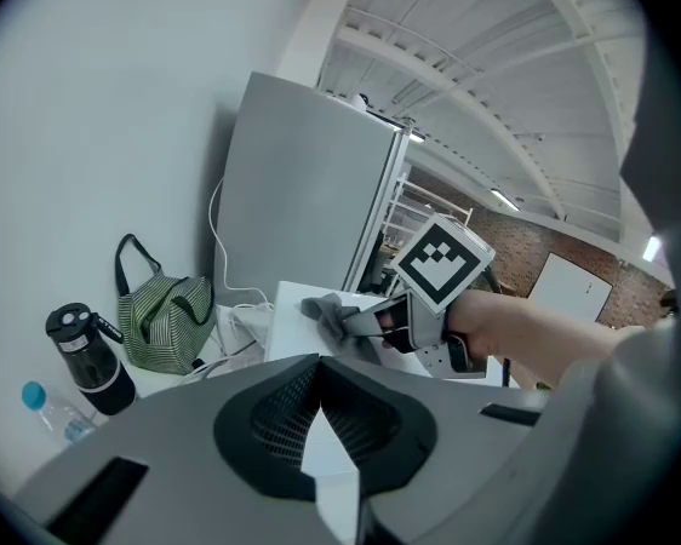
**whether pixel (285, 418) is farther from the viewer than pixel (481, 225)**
No

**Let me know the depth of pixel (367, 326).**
About 22.1 cm

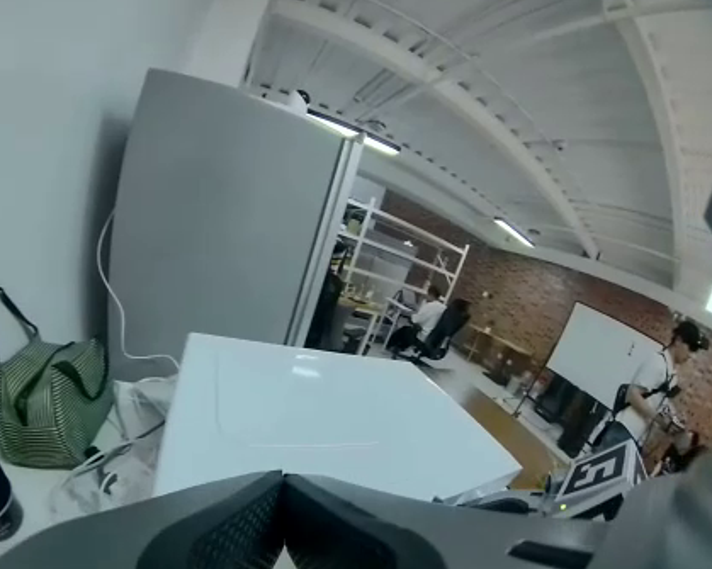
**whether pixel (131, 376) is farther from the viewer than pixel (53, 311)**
Yes

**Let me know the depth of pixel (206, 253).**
About 53.4 cm

